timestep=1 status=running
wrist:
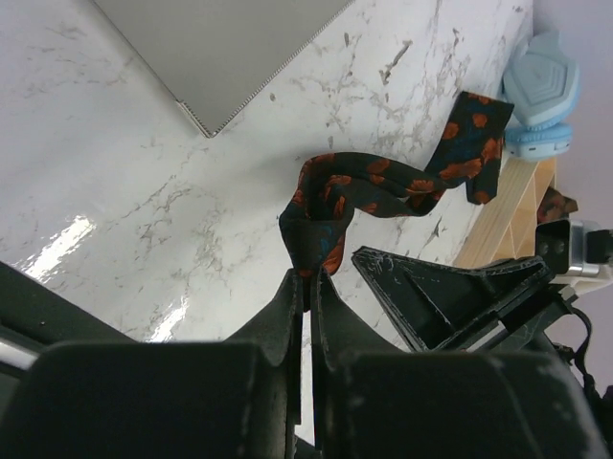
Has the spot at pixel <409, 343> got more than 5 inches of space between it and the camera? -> yes
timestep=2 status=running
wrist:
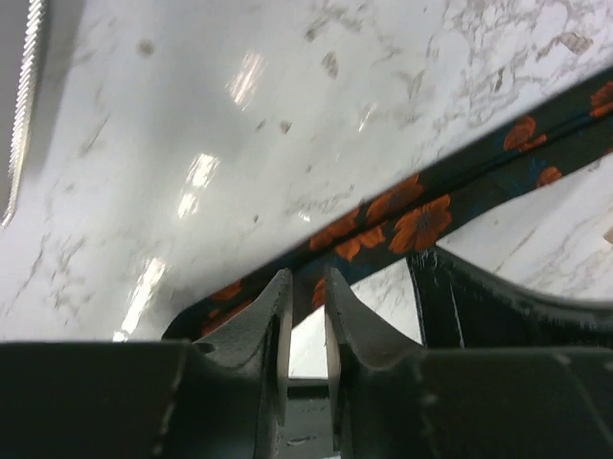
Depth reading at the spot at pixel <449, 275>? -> 8.8 inches
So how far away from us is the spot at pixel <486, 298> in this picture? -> 8.1 inches
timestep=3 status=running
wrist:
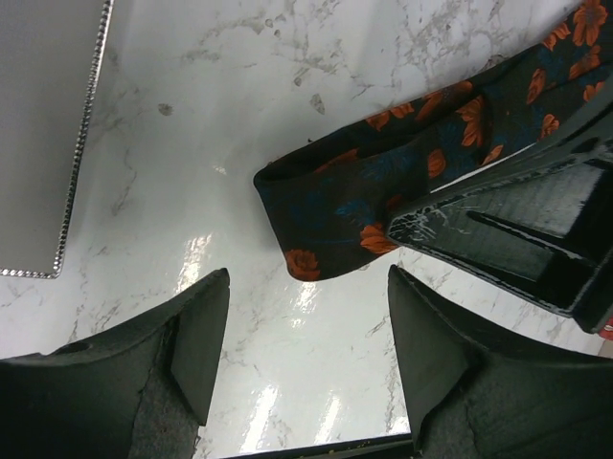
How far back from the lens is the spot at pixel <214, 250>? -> 7.4 inches
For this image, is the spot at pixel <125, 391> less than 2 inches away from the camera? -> no
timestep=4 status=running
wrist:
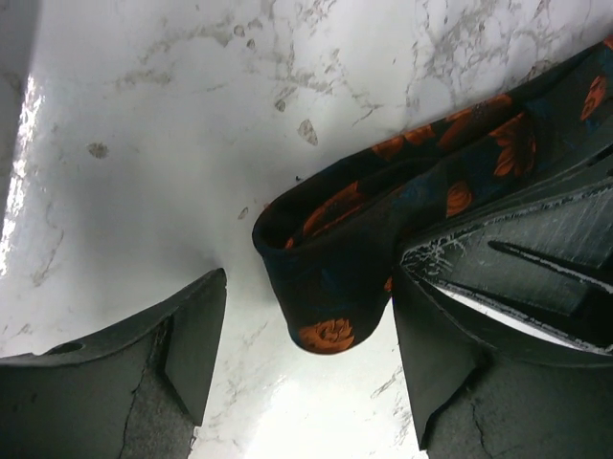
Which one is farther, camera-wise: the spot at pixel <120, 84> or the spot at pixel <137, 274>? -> the spot at pixel <137, 274>
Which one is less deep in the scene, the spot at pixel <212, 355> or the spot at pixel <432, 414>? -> the spot at pixel <432, 414>
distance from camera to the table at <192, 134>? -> 5.1 inches
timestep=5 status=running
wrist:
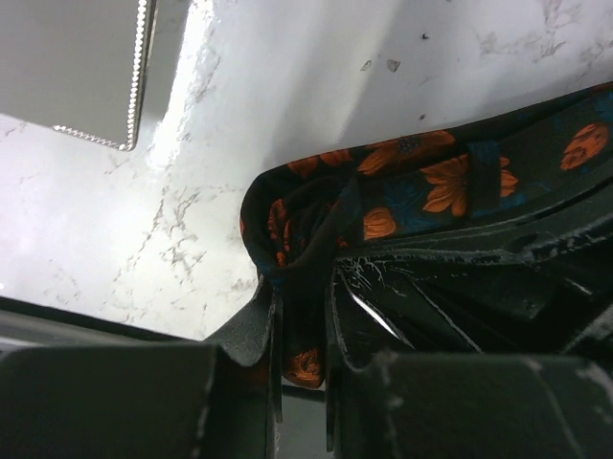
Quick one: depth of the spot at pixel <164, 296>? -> 8.2 inches
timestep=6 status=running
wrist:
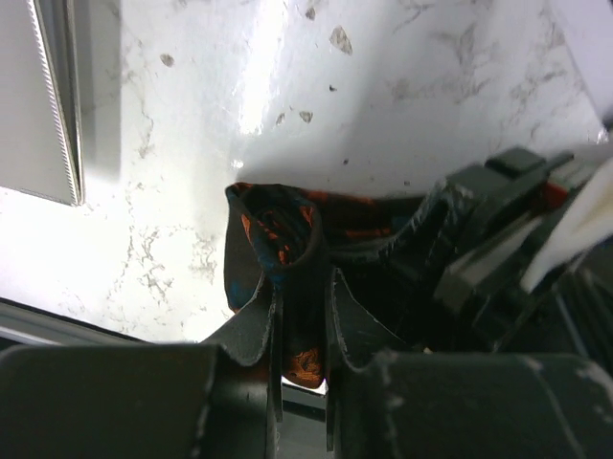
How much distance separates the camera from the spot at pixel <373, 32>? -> 5.8 inches
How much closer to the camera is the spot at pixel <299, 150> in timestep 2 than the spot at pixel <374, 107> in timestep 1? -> 6.9 inches
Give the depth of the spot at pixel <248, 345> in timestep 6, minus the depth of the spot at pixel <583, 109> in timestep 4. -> -4.8 inches
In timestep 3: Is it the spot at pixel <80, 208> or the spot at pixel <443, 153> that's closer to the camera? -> the spot at pixel <80, 208>
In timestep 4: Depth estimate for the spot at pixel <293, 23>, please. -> 5.2 inches
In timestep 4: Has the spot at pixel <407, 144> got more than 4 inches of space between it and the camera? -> yes
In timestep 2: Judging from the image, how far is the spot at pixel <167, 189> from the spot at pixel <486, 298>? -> 6.9 inches
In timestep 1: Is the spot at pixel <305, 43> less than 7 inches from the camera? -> no
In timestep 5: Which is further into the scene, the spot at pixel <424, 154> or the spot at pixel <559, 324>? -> the spot at pixel <424, 154>
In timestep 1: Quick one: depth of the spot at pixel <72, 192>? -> 7.8 inches
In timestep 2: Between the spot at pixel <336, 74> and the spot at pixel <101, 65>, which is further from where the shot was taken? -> the spot at pixel <336, 74>
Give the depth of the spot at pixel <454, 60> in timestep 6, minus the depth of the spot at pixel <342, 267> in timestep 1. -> -9.4 inches
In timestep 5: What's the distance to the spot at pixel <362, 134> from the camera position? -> 6.8 inches
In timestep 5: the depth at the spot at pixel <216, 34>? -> 5.8 inches
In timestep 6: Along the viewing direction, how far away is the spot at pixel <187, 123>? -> 6.8 inches
